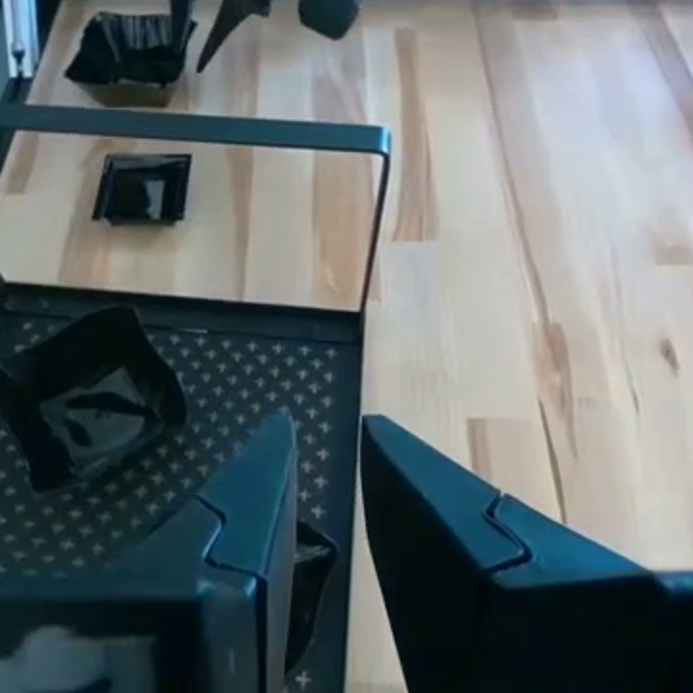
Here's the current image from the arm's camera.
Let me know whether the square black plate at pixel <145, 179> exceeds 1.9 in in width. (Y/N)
Y
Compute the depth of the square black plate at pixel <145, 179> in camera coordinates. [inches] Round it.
18 in
